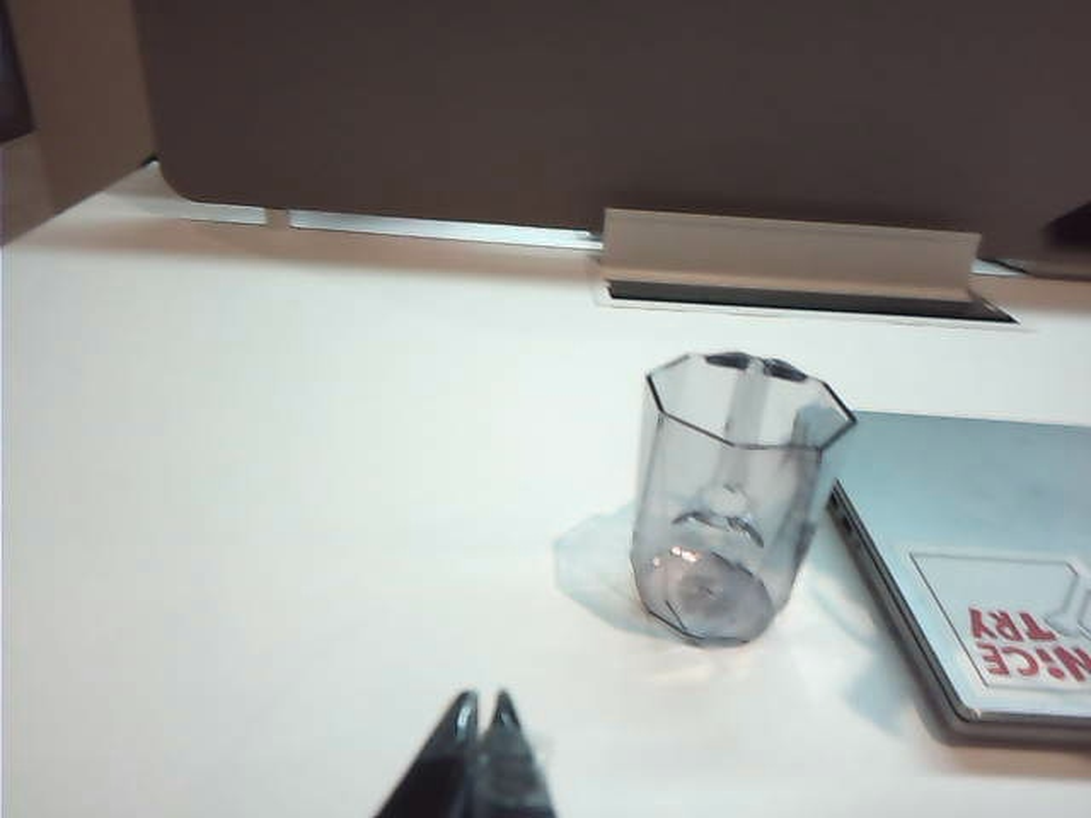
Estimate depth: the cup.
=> 287 millimeters
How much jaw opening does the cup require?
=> 72 millimeters
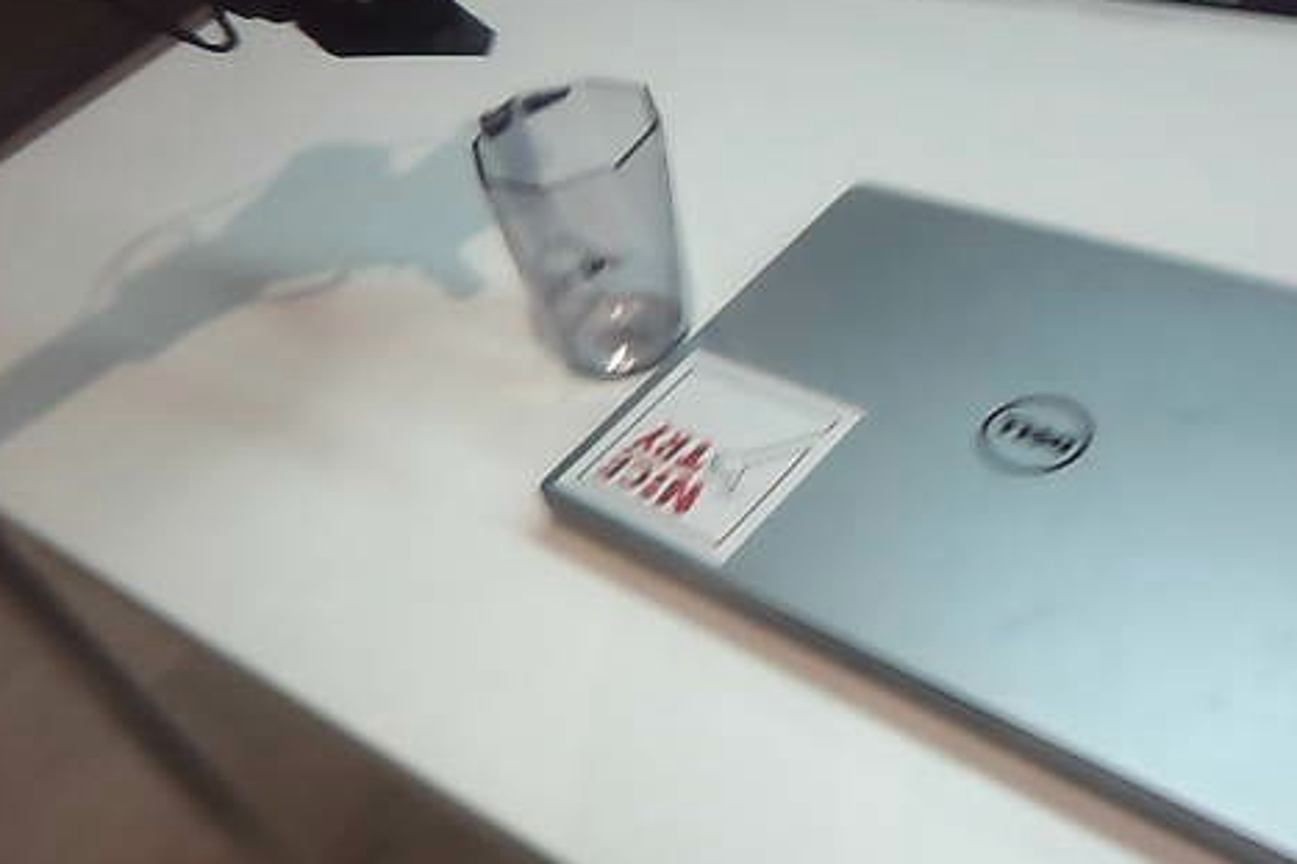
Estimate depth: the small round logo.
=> 470 millimeters
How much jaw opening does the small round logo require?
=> 41 millimeters
